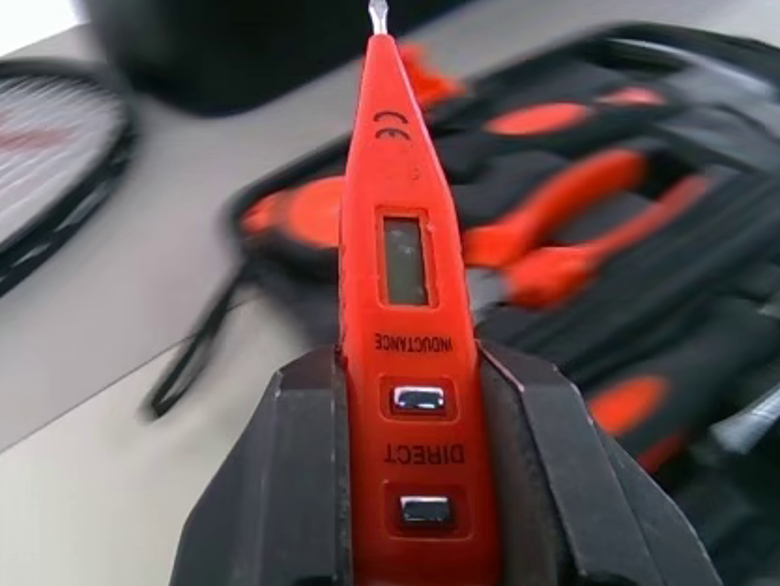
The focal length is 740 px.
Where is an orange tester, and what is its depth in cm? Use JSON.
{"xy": [423, 497], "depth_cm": 7.9}
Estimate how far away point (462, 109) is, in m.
0.323
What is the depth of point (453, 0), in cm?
46.0
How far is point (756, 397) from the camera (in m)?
0.203
